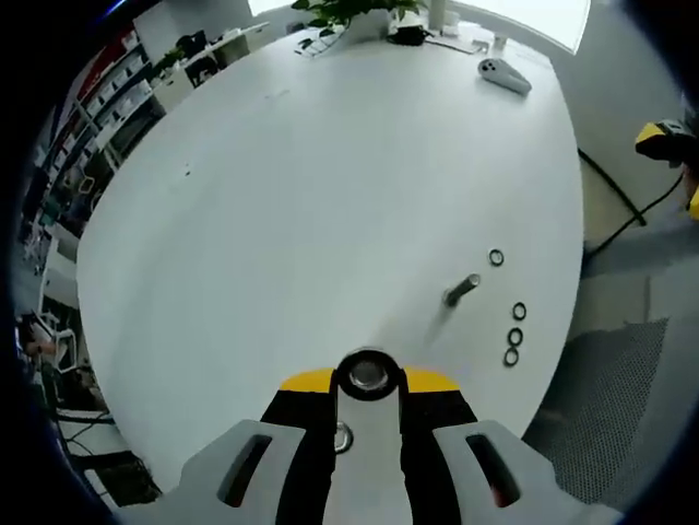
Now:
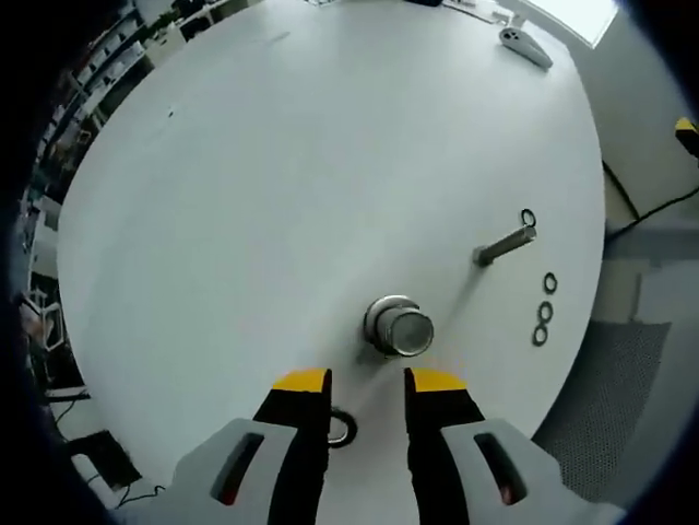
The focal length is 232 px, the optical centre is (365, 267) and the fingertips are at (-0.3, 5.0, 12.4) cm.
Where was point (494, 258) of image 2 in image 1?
[460, 297]
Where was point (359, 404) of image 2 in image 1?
[355, 417]
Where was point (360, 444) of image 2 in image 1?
[358, 454]
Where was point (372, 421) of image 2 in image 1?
[368, 432]
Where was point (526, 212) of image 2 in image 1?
[495, 252]
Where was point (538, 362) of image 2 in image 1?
[512, 381]
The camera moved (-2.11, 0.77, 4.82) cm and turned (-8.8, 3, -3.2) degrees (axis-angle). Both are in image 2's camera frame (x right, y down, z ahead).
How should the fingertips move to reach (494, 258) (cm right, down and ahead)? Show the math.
In image 1: (460, 297)
Lens distortion: too large to triangulate
Estimated depth ≈ 14.4 cm
Right of the camera ≈ 9.0 cm
Down from the camera ≈ -0.6 cm
From the fingertips = (right, down, depth) - fingertips = (9.0, -0.6, 14.4) - (-0.3, 5.0, 12.4) = (9.3, -5.6, 2.0) cm
Between the fingers? no
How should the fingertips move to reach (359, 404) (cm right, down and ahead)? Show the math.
In image 1: (355, 417)
Lens distortion: too large to triangulate
Estimated depth ≈ 14.0 cm
Right of the camera ≈ -0.4 cm
Down from the camera ≈ 9.4 cm
From the fingertips = (right, down, depth) - fingertips = (-0.4, 9.4, 14.0) - (-0.3, 5.0, 12.4) = (-0.1, 4.4, 1.6) cm
Between the fingers? no
